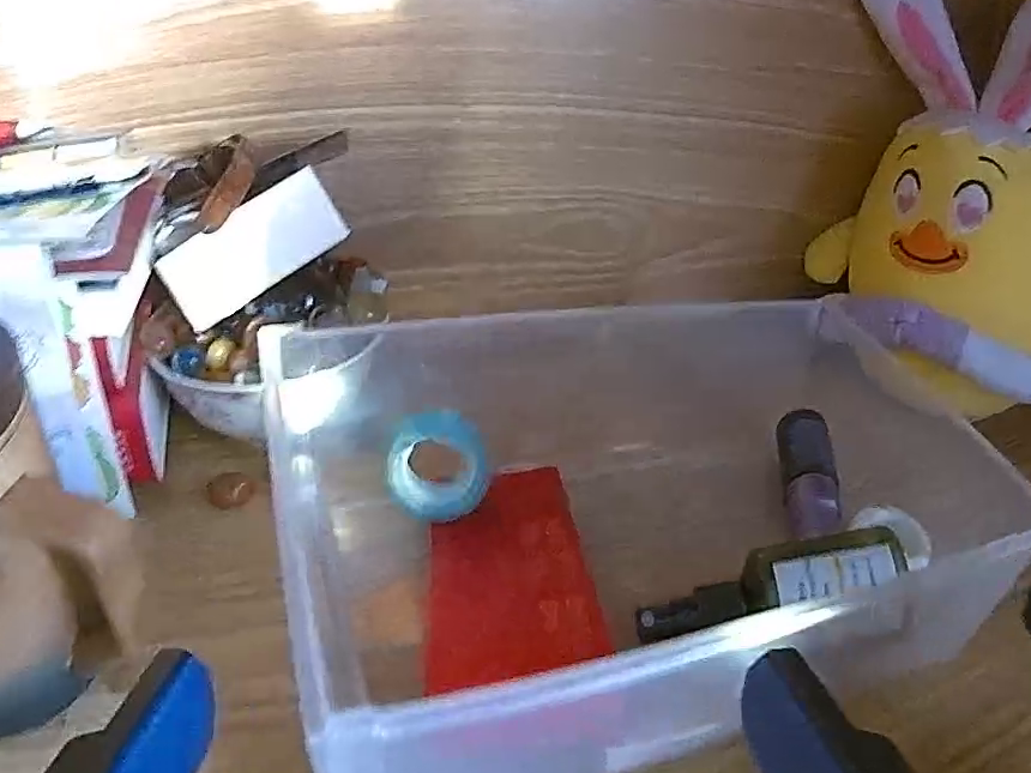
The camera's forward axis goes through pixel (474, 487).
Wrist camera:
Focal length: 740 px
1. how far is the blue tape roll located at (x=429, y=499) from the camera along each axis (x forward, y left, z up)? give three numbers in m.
0.263, 0.018, -0.014
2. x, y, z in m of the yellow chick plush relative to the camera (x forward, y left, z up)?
0.314, -0.252, 0.110
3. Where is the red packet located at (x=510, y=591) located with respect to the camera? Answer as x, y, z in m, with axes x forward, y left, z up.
0.235, -0.010, -0.043
